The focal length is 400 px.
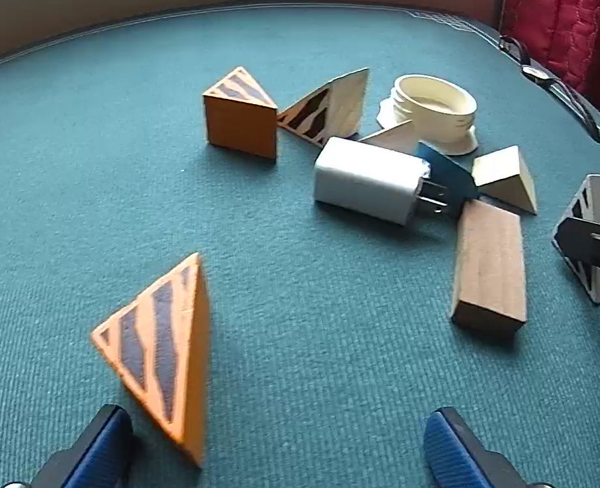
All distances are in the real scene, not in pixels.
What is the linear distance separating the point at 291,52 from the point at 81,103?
0.542ft

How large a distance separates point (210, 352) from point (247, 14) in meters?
0.385

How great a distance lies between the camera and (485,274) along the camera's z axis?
13.6 centimetres

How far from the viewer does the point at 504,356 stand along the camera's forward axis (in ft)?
0.424

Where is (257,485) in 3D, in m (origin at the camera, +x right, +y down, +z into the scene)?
(-0.012, 0.068, 0.098)

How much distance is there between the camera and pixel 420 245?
0.163m

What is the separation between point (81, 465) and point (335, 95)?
0.179 m

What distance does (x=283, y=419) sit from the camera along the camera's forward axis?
0.369ft

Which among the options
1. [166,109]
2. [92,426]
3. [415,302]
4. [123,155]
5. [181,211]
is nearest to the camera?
[92,426]

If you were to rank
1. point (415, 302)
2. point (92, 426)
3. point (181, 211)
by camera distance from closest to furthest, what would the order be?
1. point (92, 426)
2. point (415, 302)
3. point (181, 211)

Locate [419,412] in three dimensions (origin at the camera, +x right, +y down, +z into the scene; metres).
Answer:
(0.039, 0.053, 0.115)

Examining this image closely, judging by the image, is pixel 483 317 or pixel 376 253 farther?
pixel 376 253

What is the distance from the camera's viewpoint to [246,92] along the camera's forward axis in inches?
7.30

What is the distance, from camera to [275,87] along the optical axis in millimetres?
251

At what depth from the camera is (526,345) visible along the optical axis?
13.3cm

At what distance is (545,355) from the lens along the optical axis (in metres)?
0.130

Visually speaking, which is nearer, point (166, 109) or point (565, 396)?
point (565, 396)

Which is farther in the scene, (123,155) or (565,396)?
(123,155)

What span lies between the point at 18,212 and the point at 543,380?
0.820 ft

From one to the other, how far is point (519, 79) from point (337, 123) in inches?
9.53

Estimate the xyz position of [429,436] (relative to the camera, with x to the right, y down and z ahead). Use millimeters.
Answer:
(39, 56, 105)

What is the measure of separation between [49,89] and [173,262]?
0.791 ft

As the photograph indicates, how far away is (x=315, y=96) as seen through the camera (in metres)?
0.188
